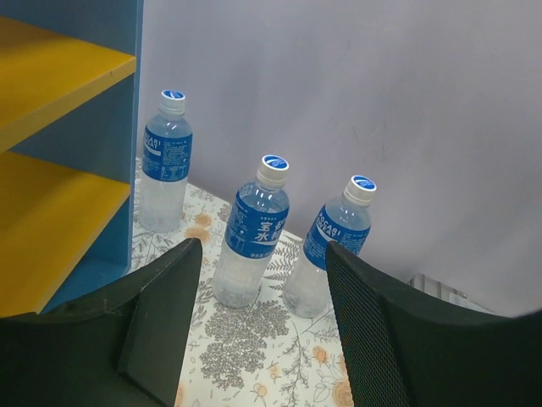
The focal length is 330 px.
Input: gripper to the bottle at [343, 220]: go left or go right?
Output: right
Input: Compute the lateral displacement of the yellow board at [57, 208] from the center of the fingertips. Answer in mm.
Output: left: 188 mm
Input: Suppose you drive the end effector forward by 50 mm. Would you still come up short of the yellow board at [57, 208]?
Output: yes
